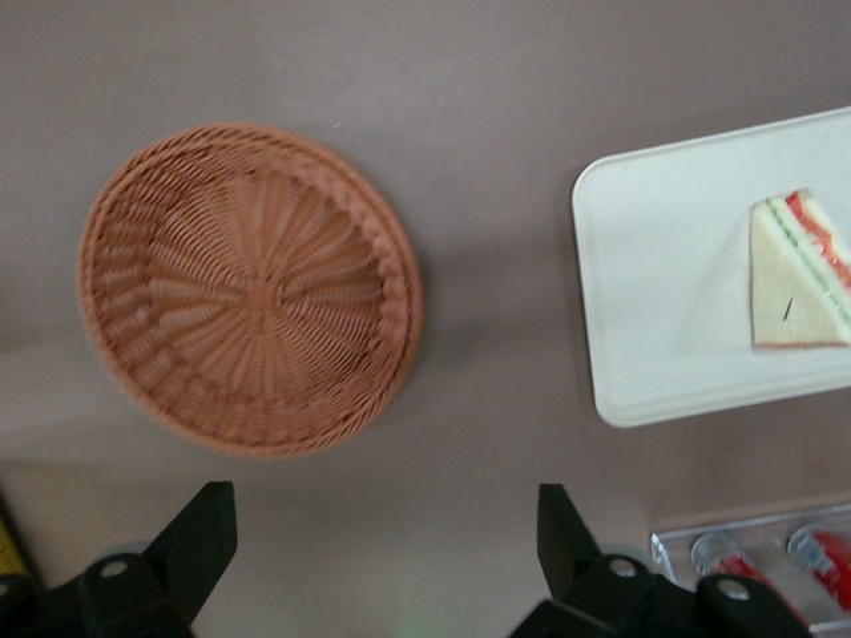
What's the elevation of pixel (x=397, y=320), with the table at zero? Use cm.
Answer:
4.3
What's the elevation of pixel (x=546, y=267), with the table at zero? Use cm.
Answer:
0.0
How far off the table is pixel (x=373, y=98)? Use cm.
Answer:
0.0
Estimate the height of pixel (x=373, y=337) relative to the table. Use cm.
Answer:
2.1
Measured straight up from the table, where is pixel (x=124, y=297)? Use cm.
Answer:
3.4
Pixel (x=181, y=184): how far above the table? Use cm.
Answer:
2.6
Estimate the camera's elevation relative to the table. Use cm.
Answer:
48.0
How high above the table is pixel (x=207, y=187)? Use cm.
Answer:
1.5
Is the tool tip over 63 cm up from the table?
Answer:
No.
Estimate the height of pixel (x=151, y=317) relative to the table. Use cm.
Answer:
1.8
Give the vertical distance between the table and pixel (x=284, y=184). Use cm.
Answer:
1.5
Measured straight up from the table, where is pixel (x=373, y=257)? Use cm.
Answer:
2.0
